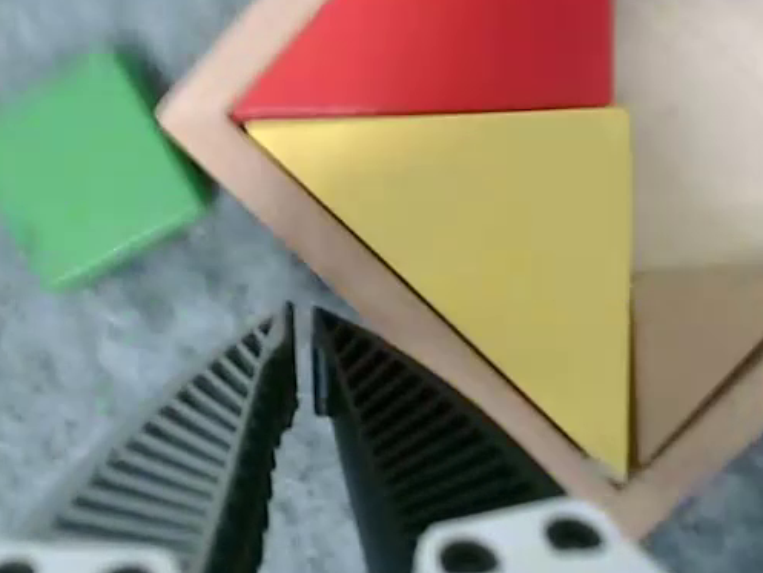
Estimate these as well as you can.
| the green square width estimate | 3.5 cm. |
